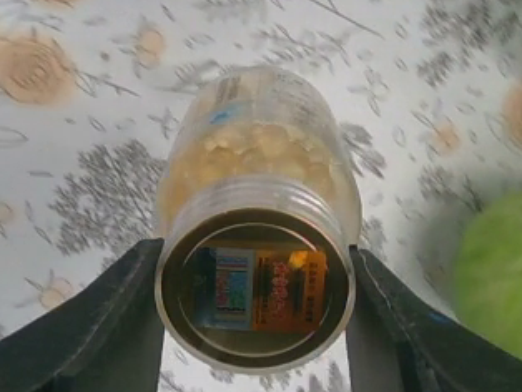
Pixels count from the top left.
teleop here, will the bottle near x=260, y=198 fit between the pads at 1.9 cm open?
No.

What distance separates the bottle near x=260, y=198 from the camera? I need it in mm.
124 mm.

